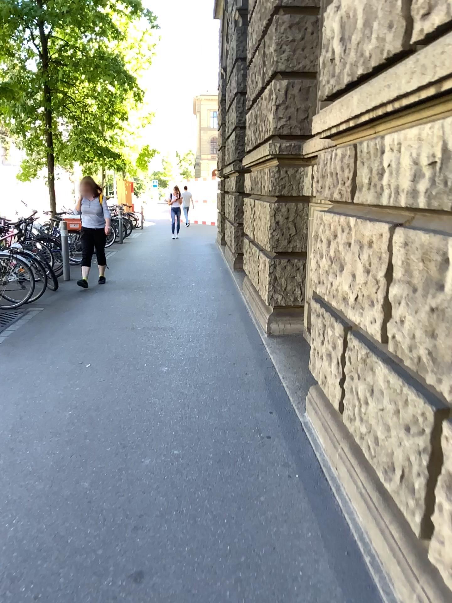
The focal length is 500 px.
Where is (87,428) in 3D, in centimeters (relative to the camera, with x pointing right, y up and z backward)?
(-84, -77, -301)

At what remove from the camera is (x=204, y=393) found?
353cm

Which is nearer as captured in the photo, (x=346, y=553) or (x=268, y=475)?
(x=346, y=553)

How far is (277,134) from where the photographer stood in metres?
4.28

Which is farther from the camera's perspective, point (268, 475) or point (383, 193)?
point (268, 475)

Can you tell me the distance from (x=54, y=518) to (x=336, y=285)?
168cm

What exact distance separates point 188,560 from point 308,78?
3559 millimetres

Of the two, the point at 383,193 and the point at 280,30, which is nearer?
the point at 383,193

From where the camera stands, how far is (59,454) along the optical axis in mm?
2723

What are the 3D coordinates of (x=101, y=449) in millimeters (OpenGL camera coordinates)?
(-693, -827, -2766)

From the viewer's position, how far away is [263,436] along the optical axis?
291 centimetres

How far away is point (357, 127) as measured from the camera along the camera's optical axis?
228 cm

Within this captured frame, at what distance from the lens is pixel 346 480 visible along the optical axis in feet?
7.50

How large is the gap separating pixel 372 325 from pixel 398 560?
32.7 inches

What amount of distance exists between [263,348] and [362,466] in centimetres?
233

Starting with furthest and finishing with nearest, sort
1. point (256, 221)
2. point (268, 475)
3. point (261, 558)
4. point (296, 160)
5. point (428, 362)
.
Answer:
1. point (256, 221)
2. point (296, 160)
3. point (268, 475)
4. point (261, 558)
5. point (428, 362)

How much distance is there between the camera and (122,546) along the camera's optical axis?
2.02 metres

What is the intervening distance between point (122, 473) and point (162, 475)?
21 centimetres

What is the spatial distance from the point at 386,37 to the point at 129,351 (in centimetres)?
332

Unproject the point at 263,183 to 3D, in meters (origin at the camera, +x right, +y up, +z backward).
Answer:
(0.34, 1.06, -4.59)

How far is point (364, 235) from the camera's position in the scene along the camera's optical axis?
205cm

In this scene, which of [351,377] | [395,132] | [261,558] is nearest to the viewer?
[395,132]

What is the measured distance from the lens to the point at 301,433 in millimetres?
2922
